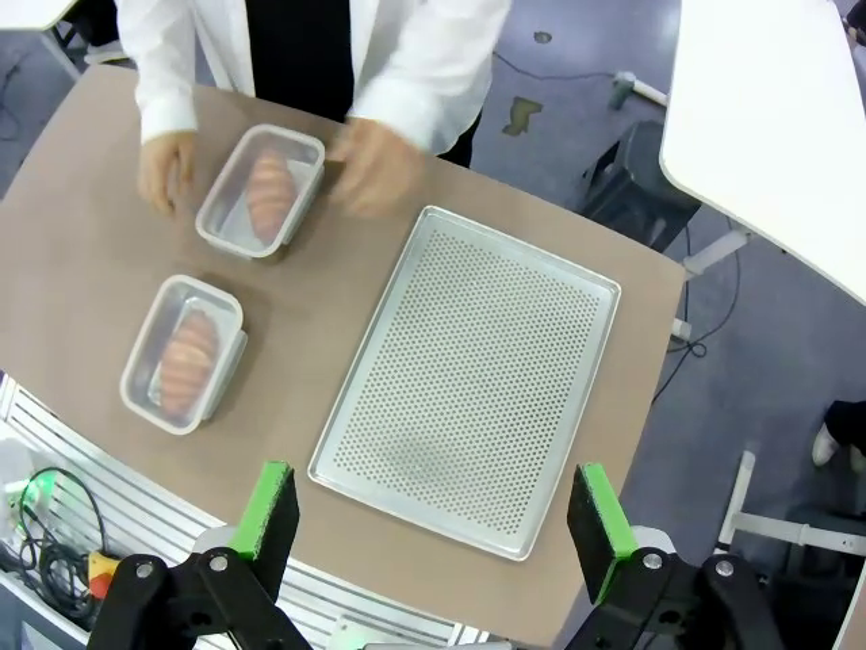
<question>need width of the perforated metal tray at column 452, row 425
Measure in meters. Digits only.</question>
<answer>0.308</answer>
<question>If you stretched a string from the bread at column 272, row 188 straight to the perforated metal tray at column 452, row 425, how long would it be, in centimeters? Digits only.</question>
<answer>42.5</answer>
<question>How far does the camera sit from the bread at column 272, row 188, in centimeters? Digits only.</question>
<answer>67.4</answer>
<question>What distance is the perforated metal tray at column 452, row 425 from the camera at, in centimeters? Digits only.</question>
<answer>62.9</answer>
